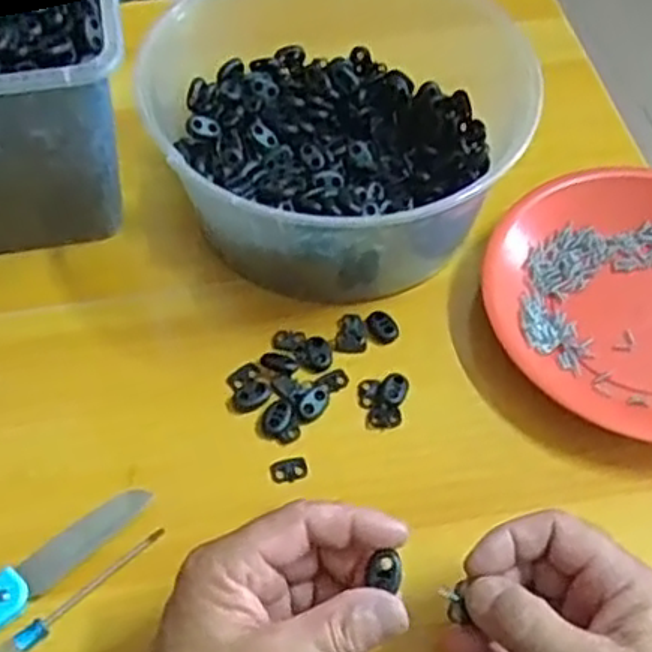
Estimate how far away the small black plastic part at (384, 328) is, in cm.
51.3
